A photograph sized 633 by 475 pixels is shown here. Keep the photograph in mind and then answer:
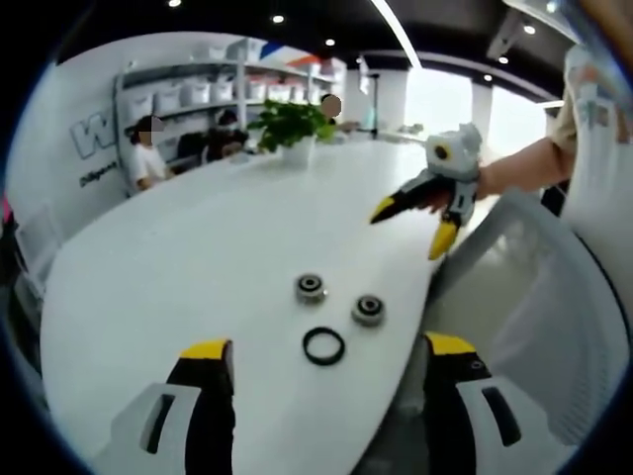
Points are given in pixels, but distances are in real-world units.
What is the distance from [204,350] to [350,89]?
5425 millimetres

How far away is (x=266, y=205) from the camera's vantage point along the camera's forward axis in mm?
517

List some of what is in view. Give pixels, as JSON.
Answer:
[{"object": "ring", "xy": [309, 347]}]

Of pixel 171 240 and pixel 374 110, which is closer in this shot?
pixel 171 240

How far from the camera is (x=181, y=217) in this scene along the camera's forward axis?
0.48 meters

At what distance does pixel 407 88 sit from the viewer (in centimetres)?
360.0

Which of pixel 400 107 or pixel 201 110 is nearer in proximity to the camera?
pixel 201 110

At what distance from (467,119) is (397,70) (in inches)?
78.26

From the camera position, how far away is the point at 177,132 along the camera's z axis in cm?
171.9

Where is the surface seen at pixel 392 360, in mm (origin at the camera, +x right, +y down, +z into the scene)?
(75, 128, 195)

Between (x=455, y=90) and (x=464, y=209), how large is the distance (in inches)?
206.18

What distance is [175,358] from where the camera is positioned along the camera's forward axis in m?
0.18

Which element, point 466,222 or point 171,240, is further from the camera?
point 171,240

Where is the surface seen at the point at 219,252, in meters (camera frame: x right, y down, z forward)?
(-0.190, 0.018, 0.351)

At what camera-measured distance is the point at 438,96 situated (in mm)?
3347

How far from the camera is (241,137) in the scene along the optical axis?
190.8cm

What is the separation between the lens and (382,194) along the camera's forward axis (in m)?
0.58

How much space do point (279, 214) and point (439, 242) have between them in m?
0.36
